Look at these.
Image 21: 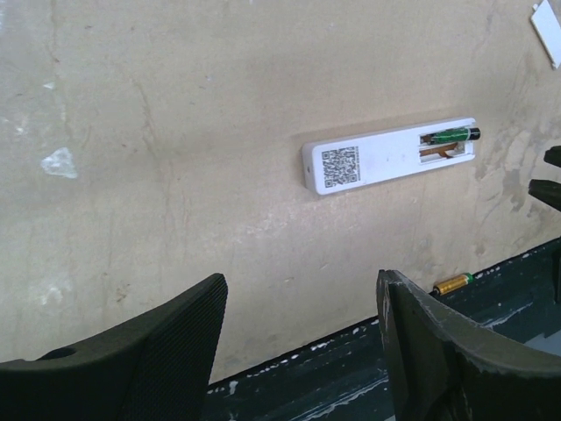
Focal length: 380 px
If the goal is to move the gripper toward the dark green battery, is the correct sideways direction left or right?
Right
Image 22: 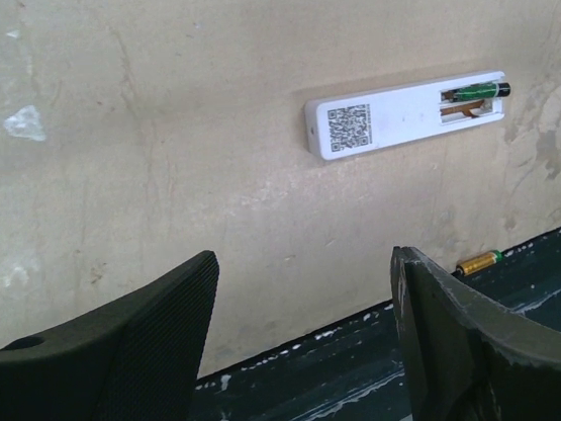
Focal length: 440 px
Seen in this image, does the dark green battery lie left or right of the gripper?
Right
